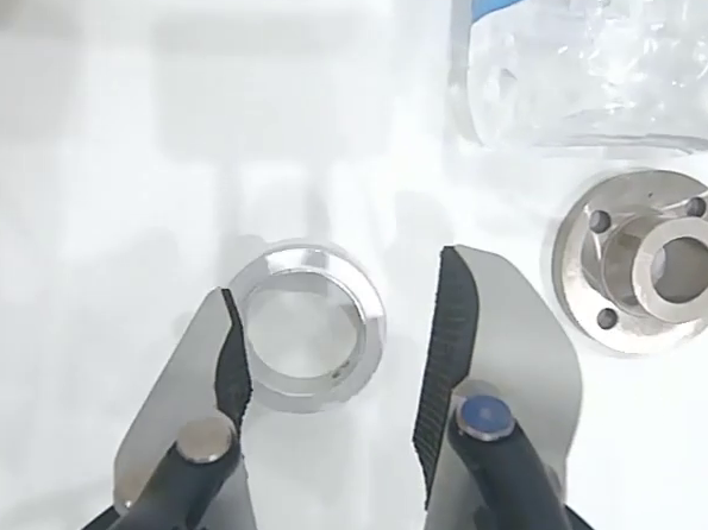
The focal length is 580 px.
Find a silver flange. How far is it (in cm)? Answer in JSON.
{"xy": [644, 260], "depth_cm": 16.0}
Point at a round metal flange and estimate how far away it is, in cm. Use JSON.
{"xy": [295, 265], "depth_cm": 16.5}
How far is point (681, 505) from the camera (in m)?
0.20
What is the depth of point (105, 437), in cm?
18.7
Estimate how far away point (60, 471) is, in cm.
18.8
